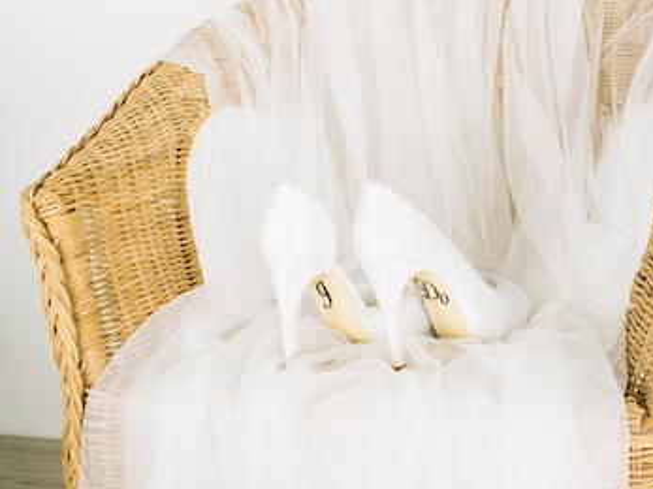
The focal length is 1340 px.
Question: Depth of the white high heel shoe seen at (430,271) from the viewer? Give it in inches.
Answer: 47.0 inches

